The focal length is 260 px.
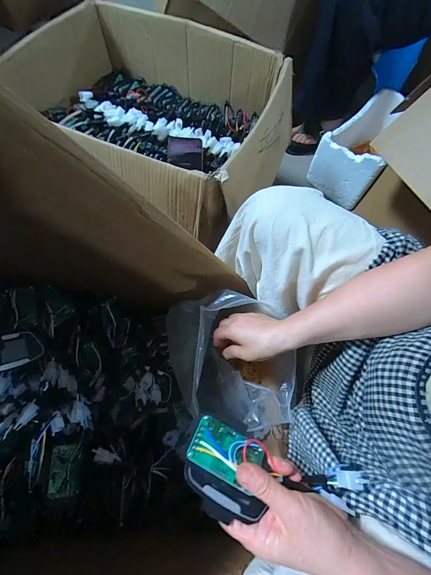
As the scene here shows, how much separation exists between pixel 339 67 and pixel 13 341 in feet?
4.14

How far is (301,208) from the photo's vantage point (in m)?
0.36

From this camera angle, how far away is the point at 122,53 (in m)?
0.81

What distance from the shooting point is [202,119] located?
2.494 ft

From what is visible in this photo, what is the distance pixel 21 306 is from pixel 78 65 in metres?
0.83

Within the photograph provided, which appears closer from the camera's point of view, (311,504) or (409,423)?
(311,504)

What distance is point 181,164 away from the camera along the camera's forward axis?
1.916ft

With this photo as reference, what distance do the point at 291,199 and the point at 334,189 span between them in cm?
73.3

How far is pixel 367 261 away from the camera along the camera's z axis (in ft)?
1.17

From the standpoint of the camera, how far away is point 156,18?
27.68 inches

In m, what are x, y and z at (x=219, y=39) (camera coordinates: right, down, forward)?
(0.011, -0.633, 0.682)

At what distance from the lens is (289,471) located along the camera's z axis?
269 millimetres

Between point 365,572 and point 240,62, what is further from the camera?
point 240,62

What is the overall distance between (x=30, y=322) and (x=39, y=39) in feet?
2.81

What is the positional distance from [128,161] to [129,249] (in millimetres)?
185

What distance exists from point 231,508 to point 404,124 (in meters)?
0.77

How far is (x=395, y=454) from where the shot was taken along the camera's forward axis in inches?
11.42

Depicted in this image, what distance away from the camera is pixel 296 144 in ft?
3.63

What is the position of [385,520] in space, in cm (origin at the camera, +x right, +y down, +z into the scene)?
(18.5, 25.5, 28.4)

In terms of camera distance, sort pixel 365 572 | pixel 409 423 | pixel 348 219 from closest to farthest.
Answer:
pixel 365 572 → pixel 409 423 → pixel 348 219

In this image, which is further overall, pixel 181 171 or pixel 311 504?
pixel 181 171

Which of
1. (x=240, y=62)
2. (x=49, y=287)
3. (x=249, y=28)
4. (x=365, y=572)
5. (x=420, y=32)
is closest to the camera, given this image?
(x=365, y=572)

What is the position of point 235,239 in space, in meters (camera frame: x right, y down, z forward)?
(0.039, -0.094, 0.514)
